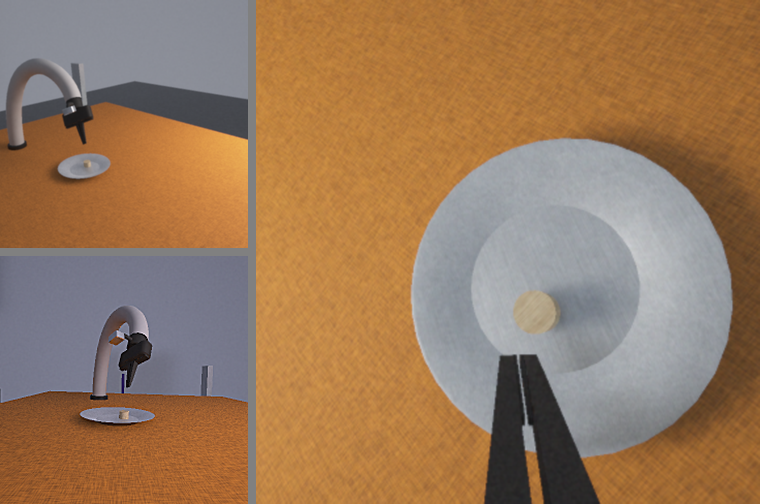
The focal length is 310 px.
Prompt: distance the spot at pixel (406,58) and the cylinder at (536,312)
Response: Approximately 0.290 metres.

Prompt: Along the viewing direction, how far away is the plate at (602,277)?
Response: Approximately 0.215 metres.

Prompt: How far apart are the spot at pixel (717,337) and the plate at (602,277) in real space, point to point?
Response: Approximately 0.070 metres.

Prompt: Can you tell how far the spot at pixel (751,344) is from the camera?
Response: Approximately 0.188 metres.

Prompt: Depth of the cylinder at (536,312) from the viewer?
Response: Approximately 0.203 metres.

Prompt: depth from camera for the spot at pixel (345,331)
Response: Approximately 0.275 metres.

